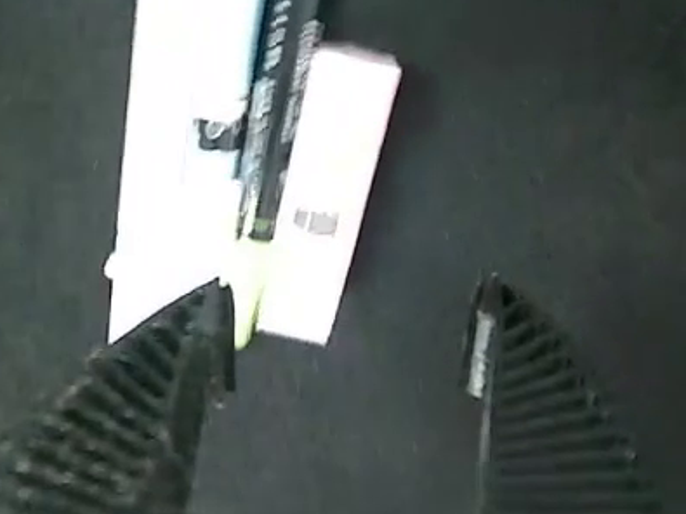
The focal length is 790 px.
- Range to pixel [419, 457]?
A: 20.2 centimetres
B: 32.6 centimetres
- A
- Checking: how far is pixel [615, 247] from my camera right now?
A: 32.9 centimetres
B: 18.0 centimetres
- B
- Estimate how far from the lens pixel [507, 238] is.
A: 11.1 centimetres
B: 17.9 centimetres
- B
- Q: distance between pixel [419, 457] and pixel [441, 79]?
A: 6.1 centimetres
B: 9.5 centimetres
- B
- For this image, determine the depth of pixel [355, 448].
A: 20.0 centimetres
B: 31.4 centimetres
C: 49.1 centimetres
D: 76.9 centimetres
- A
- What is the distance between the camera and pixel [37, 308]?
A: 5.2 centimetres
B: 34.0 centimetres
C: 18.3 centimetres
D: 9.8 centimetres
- C
